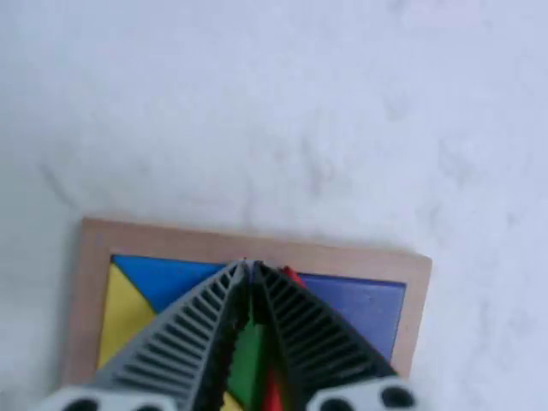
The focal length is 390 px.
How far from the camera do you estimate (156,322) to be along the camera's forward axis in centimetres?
9.6

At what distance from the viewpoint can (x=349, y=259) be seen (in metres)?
0.139

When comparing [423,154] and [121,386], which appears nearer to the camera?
[121,386]

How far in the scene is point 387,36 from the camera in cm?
14.6

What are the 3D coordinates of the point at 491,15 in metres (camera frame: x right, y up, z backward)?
(0.088, 0.077, -0.156)

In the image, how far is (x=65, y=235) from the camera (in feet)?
0.411

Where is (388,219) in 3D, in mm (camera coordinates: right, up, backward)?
(46, -5, -154)

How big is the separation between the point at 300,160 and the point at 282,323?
0.065 metres

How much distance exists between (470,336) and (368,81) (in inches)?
4.62

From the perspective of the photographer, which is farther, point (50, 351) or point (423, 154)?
point (423, 154)

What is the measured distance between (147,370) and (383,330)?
0.094 meters

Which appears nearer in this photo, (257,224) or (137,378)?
(137,378)

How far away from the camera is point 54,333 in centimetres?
12.7

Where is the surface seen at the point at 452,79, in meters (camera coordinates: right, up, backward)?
(0.071, 0.050, -0.154)

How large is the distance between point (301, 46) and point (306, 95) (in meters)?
0.017

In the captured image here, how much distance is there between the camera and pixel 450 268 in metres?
0.163

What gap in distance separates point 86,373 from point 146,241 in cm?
4.9

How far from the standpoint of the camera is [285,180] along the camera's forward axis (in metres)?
0.142

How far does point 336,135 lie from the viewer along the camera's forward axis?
0.476 ft

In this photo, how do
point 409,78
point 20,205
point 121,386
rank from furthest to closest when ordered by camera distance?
point 409,78 → point 20,205 → point 121,386

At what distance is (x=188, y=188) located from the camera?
0.439 ft

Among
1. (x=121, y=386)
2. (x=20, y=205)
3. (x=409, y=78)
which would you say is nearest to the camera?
(x=121, y=386)

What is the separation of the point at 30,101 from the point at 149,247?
0.058 m
